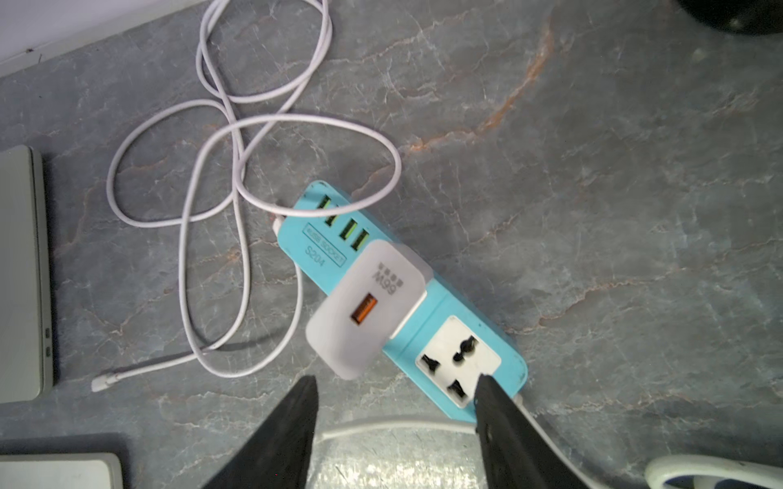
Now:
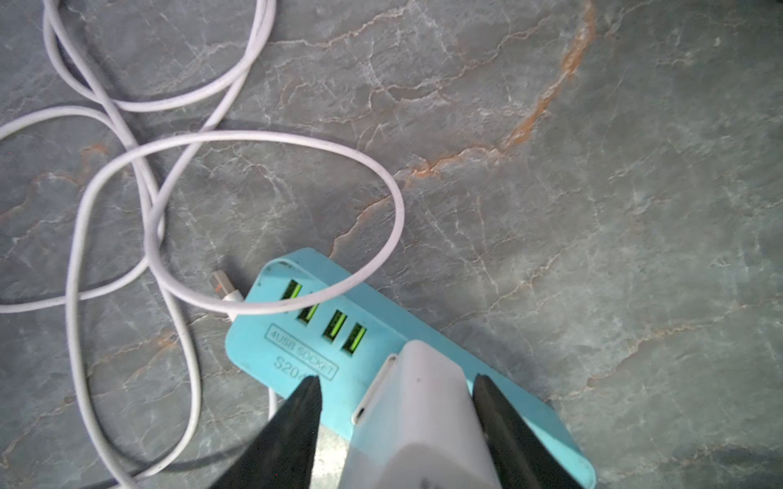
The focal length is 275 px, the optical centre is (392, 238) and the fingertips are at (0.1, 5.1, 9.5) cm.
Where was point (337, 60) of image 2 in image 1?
[367, 71]
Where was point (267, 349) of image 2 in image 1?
[302, 240]
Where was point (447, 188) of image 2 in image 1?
[434, 159]
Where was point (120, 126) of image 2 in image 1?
[229, 111]
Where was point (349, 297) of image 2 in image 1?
[360, 211]
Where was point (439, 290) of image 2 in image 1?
[423, 235]
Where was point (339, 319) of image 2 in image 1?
[352, 226]
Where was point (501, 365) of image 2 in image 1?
[467, 299]
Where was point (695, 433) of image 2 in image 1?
[639, 380]
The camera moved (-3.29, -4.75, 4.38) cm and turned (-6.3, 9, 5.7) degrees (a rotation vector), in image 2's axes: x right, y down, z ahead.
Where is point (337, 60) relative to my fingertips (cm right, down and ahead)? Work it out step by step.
Match in image 1: (367, 71)
Lens distortion: small
Corrected for the turn = (367, 71) rotated by (6.3, -9, -5.7) degrees = (298, 26)
Parallax in x = 298 − 337 = -39 px
Pixels from centre = 298 − 392 = -94 px
Depth = (focal length × move right − pixels from centre × move ahead) / parallax = (275 × (-3.29) − (-94) × 4.38) / (-39) = (-904.75 − (-411.72)) / (-39) = -493.03 / (-39) = 12.6 cm
Right of the camera ≈ -2.5 cm
Down from the camera ≈ -7.6 cm
Offset = (right, down, depth) − fingertips = (-2.5, -7.6, 12.6) − (0.1, 5.1, 9.5) = (-2.6, -12.7, 3.1) cm
Is that point where the fingertips would close? no
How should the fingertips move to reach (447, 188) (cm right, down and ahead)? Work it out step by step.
Match in image 1: (434, 159)
Lens distortion: small
Corrected for the turn = (434, 159) rotated by (6.3, -9, -5.7) degrees = (381, 124)
Parallax in x = 381 − 447 = -66 px
Pixels from centre = 381 − 392 = -11 px
Depth = (focal length × move right − pixels from centre × move ahead) / parallax = (275 × (-3.29) − (-11) × 4.38) / (-66) = (-904.75 − (-48.18)) / (-66) = -856.57 / (-66) = 13.0 cm
Right of the camera ≈ 2.6 cm
Down from the camera ≈ -2.2 cm
Offset = (right, down, depth) − fingertips = (2.6, -2.2, 13.0) − (0.1, 5.1, 9.5) = (2.5, -7.3, 3.5) cm
Is that point where the fingertips would close? no
